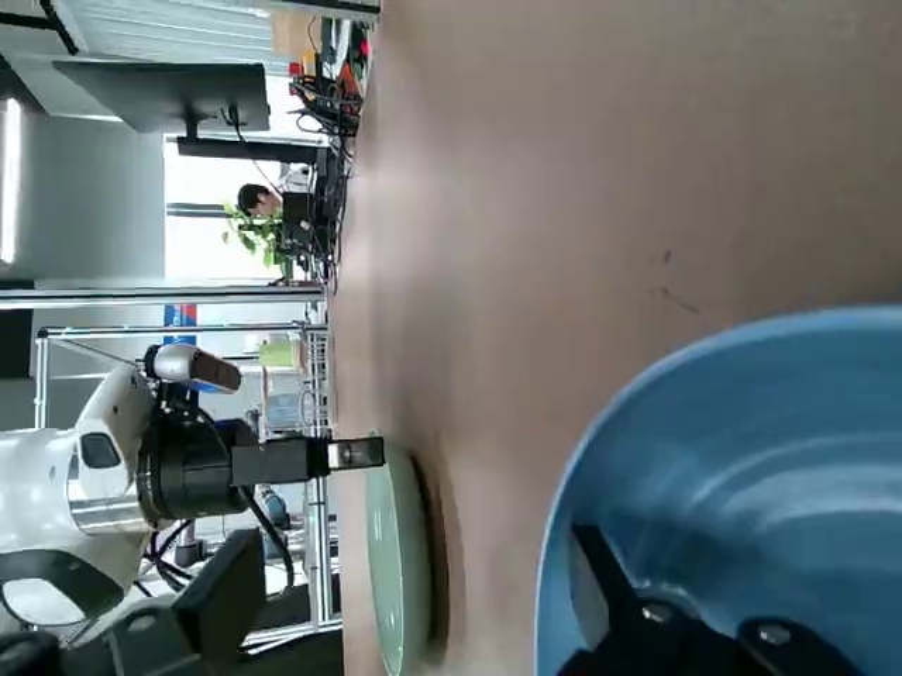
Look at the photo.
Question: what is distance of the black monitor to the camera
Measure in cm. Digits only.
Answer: 103.2

